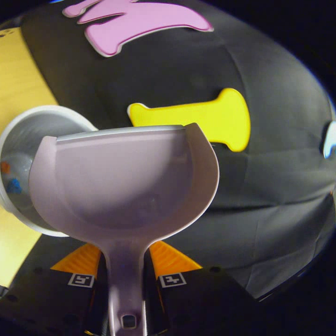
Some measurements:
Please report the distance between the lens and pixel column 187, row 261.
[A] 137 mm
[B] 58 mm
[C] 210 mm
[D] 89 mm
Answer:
[D]
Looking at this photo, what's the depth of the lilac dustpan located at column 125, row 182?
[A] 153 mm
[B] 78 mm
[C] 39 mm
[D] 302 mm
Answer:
[A]
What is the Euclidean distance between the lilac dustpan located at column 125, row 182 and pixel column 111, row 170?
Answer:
21 mm
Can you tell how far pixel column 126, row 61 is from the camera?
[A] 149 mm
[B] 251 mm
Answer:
[B]
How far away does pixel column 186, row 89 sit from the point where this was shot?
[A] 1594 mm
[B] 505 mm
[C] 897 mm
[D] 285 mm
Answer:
[D]
